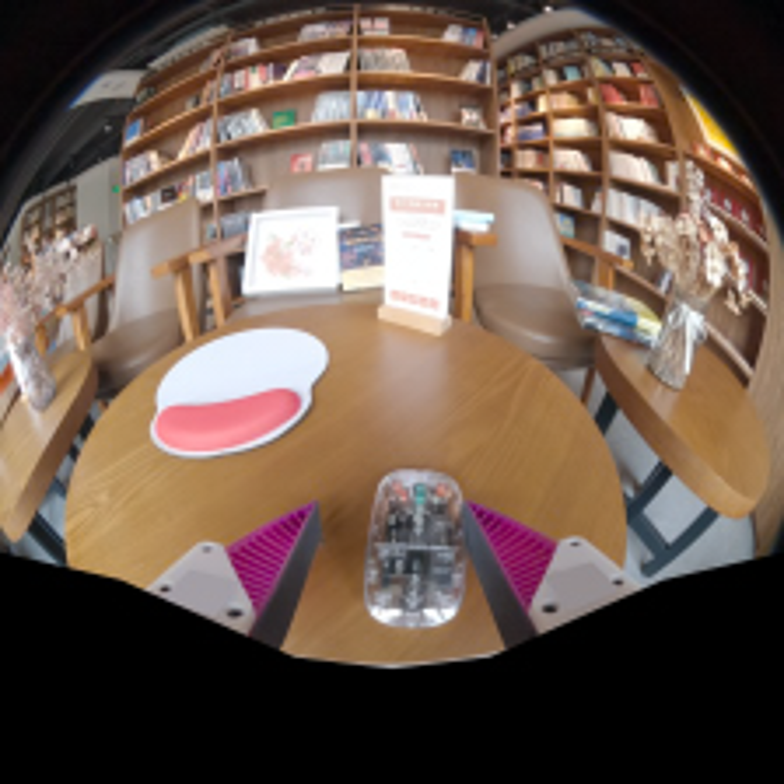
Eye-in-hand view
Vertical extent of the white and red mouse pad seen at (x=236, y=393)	2.1 centimeters
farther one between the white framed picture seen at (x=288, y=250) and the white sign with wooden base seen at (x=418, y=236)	The white framed picture
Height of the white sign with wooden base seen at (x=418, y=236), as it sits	21.0 centimeters
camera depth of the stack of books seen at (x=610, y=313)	45.8 centimeters
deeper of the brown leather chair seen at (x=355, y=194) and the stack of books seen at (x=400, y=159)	The stack of books
